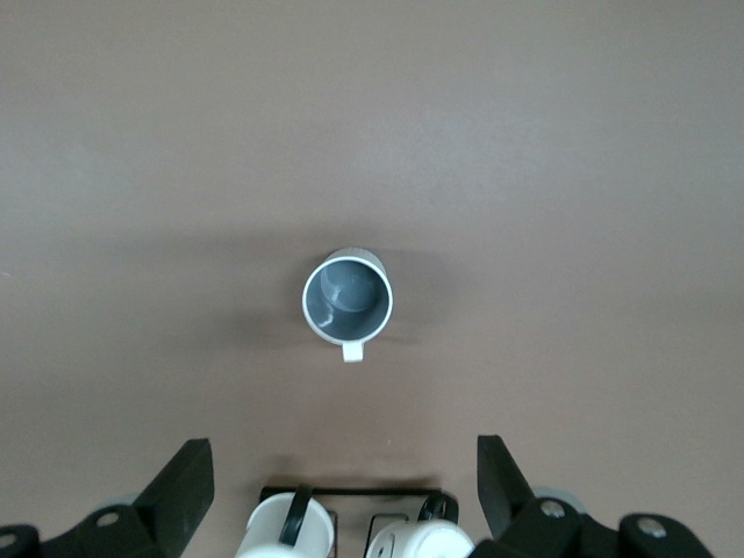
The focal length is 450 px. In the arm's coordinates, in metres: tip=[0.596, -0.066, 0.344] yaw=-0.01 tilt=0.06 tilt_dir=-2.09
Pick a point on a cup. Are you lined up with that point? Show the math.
Cup: pixel (347, 295)
Where the gripper would land: (371, 282)
Gap right in the image ~ -0.028 m
Gap up in the image ~ -0.014 m
Image right, in the arm's axes = (cos(yaw), sin(yaw)) = (cos(-0.01), sin(-0.01)) = (1.000, -0.010)
Image up, in the arm's axes = (-sin(yaw), cos(yaw)) = (0.010, 1.000)
Move = gap right * image right + gap up * image up = -0.028 * (1.000, -0.010) + (-0.014) * (0.010, 1.000) = (-0.028, -0.014) m
Target = tip + move = (0.596, -0.066) + (-0.028, -0.014) = (0.568, -0.080) m
Distance to move = sqrt((-0.028)**2 + (-0.014)**2) = 0.031 m
Lined up (within 0.02 m)? 0.031 >= 0.02, so no
